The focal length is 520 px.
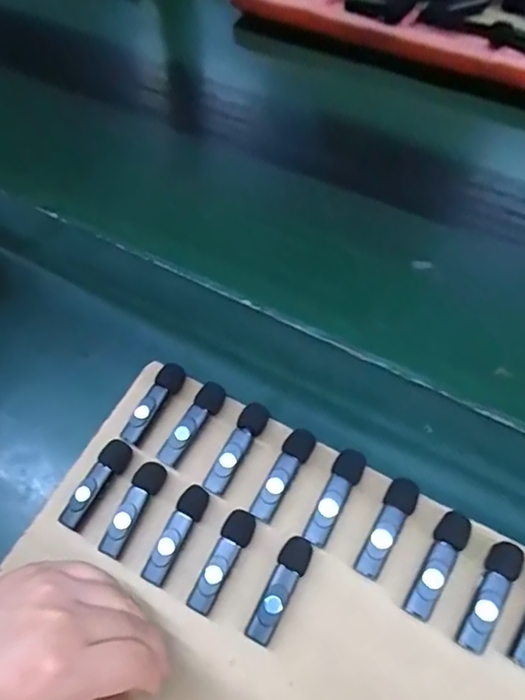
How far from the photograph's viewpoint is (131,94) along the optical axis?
88.3 cm

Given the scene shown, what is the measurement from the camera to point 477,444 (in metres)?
0.359

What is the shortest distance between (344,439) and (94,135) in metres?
0.762

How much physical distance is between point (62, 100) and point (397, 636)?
2.657 feet

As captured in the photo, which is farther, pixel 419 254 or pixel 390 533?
pixel 419 254

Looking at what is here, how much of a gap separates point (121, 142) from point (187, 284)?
605mm

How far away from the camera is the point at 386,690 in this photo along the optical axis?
272 millimetres

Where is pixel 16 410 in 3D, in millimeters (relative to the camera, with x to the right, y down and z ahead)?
(-191, 48, 395)

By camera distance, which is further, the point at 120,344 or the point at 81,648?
the point at 120,344

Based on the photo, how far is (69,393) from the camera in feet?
1.327

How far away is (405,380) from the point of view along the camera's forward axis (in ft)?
1.282

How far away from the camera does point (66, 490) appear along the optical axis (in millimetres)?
333

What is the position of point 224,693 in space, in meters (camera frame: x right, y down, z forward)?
(-0.021, 0.196, 0.278)

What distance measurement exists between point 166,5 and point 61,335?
55.4 cm

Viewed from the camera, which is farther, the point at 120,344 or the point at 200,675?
the point at 120,344

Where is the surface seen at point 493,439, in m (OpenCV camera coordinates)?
(0.158, 0.063, 0.361)

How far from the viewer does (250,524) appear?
31.9cm

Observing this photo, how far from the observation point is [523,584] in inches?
11.55

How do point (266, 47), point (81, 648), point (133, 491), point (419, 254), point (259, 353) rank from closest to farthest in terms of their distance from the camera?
point (81, 648) → point (133, 491) → point (259, 353) → point (419, 254) → point (266, 47)

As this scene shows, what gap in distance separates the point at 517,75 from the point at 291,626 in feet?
1.722

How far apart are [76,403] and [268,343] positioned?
156mm

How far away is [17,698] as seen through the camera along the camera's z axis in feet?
0.664

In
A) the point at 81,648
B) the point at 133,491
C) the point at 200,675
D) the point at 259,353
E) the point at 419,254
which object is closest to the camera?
the point at 81,648
